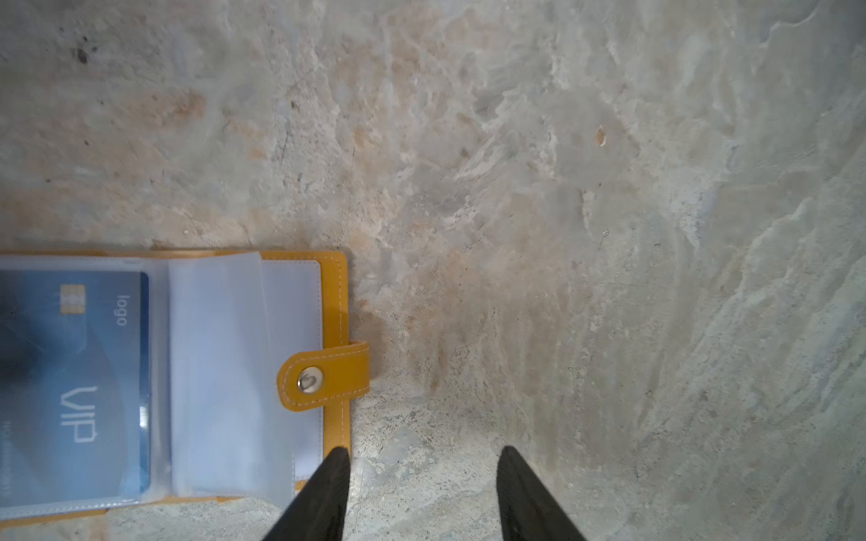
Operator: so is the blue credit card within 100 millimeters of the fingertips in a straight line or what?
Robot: nope
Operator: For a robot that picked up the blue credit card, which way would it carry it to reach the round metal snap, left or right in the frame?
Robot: right
